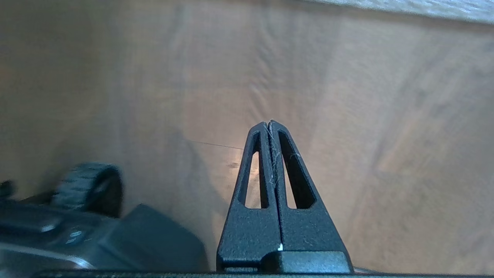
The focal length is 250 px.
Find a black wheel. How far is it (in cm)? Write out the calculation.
Location: (88, 191)
Opposite edges: (60, 182), (122, 192)
Size in the image = √((122 - 60)² + (192 - 182)²) = 63 px
Physical size ≈ 11.6 cm
Depth = focal length × physical size / size in the image = 250 × 11.6 / 63 = 46.0 cm
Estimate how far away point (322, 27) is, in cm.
38.9
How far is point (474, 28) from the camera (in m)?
0.367
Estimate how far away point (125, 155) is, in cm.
52.8
